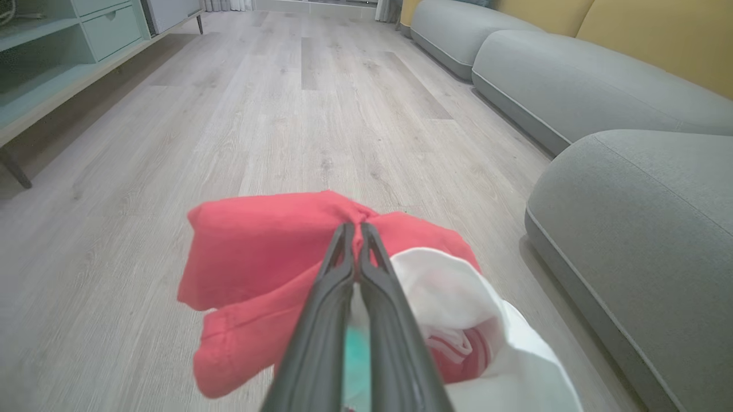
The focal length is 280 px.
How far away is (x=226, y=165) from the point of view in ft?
3.036

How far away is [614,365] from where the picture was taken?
1.774 ft

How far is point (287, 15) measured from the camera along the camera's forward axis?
10.315ft

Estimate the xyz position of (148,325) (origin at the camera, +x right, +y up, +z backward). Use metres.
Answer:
(-0.417, -0.251, -0.522)

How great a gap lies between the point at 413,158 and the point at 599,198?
63.1cm

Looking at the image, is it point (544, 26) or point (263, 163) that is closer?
point (263, 163)

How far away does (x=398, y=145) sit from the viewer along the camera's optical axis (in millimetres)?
1140

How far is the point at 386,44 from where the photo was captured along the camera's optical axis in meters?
2.482

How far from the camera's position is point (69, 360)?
1.513ft

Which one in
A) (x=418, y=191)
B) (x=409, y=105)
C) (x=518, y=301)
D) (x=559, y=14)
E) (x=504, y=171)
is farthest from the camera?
(x=559, y=14)

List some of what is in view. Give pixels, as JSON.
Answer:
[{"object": "red clothing", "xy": [257, 246]}]

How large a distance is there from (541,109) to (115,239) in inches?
61.02

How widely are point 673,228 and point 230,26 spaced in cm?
310.2

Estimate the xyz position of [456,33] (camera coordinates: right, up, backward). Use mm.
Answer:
(619, 1086, -1825)

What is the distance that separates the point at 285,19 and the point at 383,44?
48.18 inches

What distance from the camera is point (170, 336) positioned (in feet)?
1.681

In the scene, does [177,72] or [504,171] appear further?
[177,72]

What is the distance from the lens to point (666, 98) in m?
0.805
